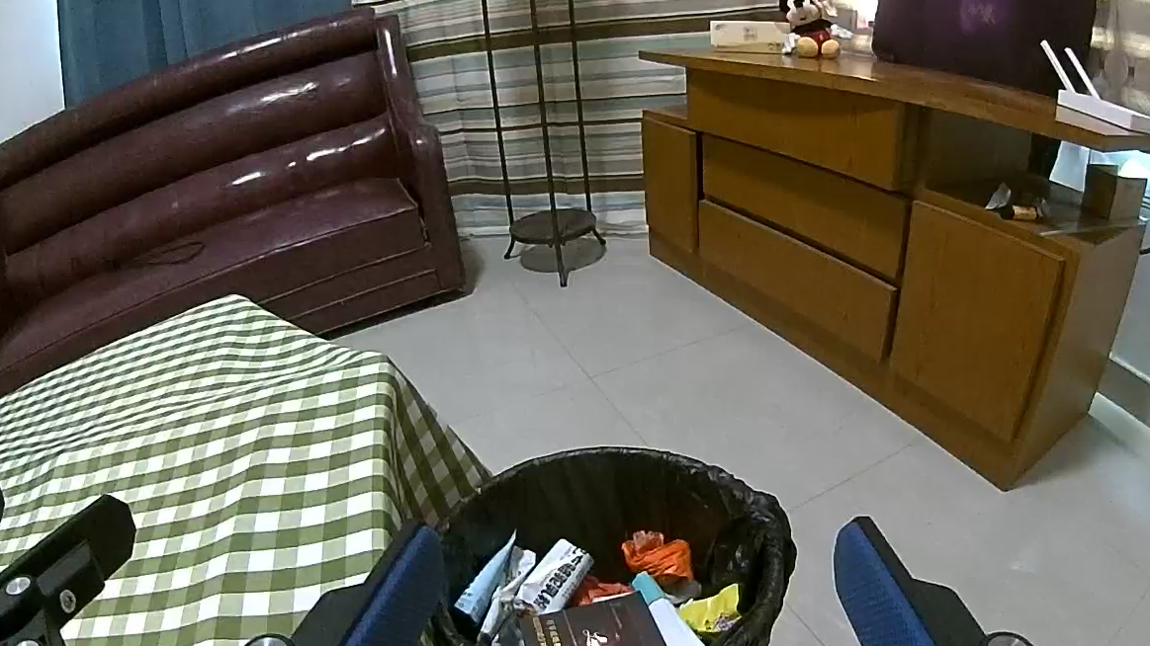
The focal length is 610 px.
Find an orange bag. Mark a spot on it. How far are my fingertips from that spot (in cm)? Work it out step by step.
Where the fingertips would meet: at (644, 540), depth ≈ 12.9 cm
Orange bag: at (648, 551), depth ≈ 43.9 cm
Ahead = object depth − fingertip depth = 43.9 − 12.9 = 31.0 cm
Right of the fingertips ≈ 0.5 cm
Down from the fingertips ≈ 9.7 cm
Distance = √(ahead² + right² + down²) = √(31.0² + 0.5² + 9.7²) = 32.5 cm
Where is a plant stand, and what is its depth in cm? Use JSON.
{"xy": [554, 225], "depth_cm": 185.2}
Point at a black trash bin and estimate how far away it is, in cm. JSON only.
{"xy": [592, 498], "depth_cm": 46.3}
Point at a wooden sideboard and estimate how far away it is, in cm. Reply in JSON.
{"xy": [824, 195], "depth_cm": 119.4}
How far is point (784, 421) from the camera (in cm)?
126.4
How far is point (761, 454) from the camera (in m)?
1.186
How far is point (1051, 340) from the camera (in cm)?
84.1
